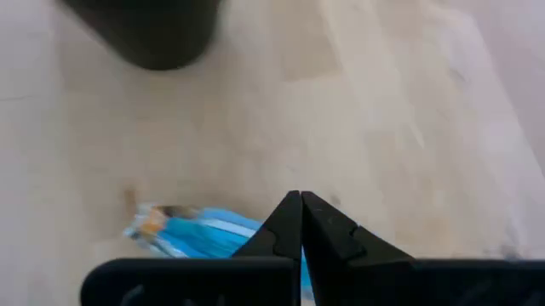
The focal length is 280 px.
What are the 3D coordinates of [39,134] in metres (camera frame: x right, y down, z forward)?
(-0.143, -0.012, 0.167)

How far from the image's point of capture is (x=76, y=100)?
0.17 m

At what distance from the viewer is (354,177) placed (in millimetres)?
194

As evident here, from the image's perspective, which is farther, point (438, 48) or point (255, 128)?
point (438, 48)

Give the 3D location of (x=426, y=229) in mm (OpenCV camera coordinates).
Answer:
(108, 53, 195)

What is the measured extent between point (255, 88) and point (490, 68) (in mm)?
208

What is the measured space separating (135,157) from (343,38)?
0.583 ft

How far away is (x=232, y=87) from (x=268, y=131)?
0.04 m

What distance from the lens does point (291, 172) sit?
188 millimetres

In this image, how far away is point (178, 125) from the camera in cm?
18.2

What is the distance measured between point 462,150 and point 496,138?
0.04 m

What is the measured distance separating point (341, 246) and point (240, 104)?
147 mm

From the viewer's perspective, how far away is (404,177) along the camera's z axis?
20.1 cm

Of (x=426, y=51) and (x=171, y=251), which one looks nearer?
(x=171, y=251)

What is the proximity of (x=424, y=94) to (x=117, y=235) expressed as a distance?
242 millimetres

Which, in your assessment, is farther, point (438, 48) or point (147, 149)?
point (438, 48)

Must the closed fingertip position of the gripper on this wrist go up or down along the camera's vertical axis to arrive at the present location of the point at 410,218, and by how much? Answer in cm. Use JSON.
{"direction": "down", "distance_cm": 2.7}

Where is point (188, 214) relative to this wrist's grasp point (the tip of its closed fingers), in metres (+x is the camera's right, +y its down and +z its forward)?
(-0.063, 0.019, 0.061)

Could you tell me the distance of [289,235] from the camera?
0.07m

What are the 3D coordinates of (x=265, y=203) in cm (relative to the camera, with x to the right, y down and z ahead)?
(-0.6, 3.2, 18.0)

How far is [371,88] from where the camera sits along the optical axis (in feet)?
0.70

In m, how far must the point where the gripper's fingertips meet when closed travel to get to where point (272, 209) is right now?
0.07

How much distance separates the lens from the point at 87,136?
0.17 metres

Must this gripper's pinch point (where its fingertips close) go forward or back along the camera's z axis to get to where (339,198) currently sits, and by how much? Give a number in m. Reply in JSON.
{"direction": "forward", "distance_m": 0.080}

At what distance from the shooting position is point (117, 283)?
36 millimetres
